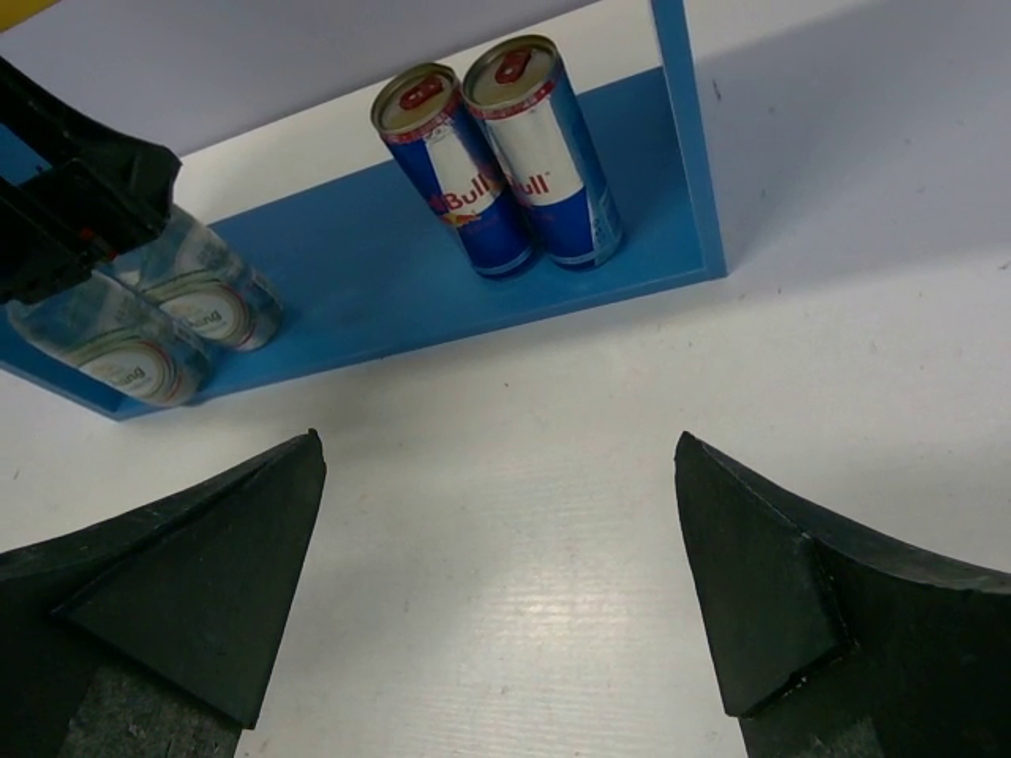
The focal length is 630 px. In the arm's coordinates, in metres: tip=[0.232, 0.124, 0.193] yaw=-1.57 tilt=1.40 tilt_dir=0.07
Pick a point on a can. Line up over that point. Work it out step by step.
Can: at (517, 87)
Where the gripper would land: (660, 593)
Offset right in the image ≈ -0.016 m
Offset up in the image ≈ 0.207 m
Image right, in the arm's axes = (cos(yaw), sin(yaw)) = (cos(-1.57), sin(-1.57)) = (0.001, -1.000)
Image up, in the arm's axes = (-sin(yaw), cos(yaw)) = (1.000, 0.001)
Move = offset right × image right + offset up × image up = -0.016 × (0.001, -1.000) + 0.207 × (1.000, 0.001) = (0.207, 0.016) m
New position = tip + move = (0.232, 0.124) + (0.207, 0.016) = (0.439, 0.140) m
Length of the move = √(0.207² + 0.016²) = 0.208 m
Already lined up (within 0.02 m)? 0.208 ≥ 0.02, so no
